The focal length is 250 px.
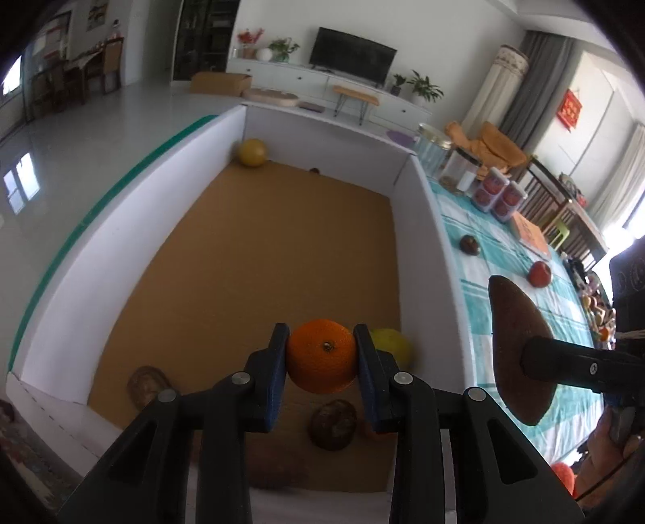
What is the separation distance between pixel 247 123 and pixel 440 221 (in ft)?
1.090

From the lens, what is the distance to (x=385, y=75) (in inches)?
80.73

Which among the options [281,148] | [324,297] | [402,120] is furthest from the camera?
[402,120]

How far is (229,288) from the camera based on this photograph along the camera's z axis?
0.237m

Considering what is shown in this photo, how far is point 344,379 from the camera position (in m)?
0.094

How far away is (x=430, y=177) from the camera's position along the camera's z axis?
55.8 centimetres

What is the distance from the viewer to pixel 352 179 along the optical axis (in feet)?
1.355

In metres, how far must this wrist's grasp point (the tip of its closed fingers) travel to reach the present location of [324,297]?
0.132

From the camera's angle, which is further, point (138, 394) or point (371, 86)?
point (371, 86)

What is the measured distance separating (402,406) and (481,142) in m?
2.638

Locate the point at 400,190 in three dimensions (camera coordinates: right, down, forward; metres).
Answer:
(0.132, -0.124, 0.374)

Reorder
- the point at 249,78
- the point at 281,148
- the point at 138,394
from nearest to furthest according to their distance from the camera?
1. the point at 138,394
2. the point at 281,148
3. the point at 249,78

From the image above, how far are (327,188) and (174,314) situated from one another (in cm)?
29.5

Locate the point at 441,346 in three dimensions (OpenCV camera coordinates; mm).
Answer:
(99, 65, 178)

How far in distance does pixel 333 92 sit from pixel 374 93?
0.440 m

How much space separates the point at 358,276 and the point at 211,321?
17.3 centimetres

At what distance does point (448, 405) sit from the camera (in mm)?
66

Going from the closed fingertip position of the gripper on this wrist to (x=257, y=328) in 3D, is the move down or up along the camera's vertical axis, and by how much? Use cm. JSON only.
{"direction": "down", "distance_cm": 2.2}

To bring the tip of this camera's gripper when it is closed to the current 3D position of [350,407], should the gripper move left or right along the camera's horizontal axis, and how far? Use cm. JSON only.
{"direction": "right", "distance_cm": 2.6}

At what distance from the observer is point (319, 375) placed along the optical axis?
92 mm

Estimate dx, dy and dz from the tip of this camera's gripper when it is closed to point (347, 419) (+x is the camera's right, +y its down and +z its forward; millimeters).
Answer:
(22, 87, 41)

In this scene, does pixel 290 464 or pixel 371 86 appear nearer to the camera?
pixel 290 464

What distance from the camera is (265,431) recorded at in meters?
0.064

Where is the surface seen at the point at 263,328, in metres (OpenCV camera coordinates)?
(-0.052, 0.057, 0.223)

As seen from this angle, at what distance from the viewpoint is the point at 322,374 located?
0.301ft

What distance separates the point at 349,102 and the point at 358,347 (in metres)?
2.800

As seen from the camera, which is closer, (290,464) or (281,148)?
(290,464)
